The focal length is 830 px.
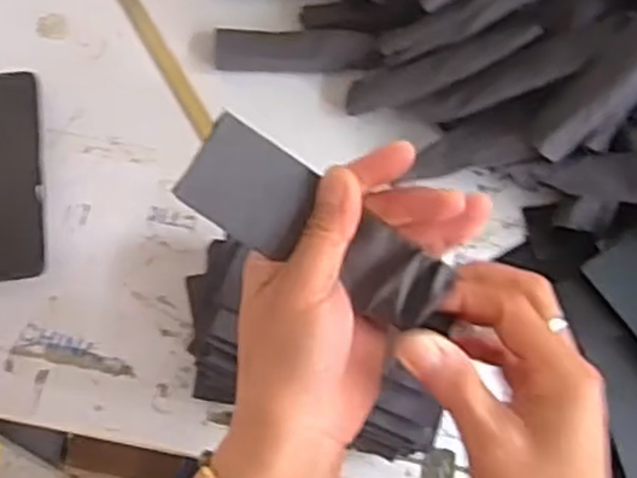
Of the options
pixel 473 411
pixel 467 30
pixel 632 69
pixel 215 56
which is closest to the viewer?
pixel 473 411

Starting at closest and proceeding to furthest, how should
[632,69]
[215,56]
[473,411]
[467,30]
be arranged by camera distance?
[473,411] → [632,69] → [467,30] → [215,56]

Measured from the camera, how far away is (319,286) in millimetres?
357

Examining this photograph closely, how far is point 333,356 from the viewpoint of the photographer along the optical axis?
1.185ft

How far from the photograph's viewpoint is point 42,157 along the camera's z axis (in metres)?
0.604

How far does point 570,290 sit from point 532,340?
243 mm

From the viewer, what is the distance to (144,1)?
66.9 cm

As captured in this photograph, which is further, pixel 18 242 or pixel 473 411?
pixel 18 242

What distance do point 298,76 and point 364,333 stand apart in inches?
12.55

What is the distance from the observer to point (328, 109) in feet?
2.125

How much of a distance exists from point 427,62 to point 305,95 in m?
0.101

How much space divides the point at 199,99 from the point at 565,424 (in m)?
0.397

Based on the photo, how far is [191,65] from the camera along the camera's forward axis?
2.137ft

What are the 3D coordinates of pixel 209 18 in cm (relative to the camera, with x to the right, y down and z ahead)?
(-8.9, -17.9, 66.9)

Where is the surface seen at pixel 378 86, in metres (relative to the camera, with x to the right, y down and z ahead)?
(0.045, -0.114, 0.623)

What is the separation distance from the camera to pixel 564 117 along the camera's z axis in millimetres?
568

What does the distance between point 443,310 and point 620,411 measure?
0.255 meters

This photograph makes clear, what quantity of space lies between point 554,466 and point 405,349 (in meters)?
0.077

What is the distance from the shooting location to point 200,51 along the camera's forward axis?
65.7 centimetres

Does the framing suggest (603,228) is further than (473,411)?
Yes

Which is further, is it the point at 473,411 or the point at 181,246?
the point at 181,246

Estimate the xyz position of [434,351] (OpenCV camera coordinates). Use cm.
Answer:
(5.0, 4.8, 35.8)

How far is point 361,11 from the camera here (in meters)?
0.632
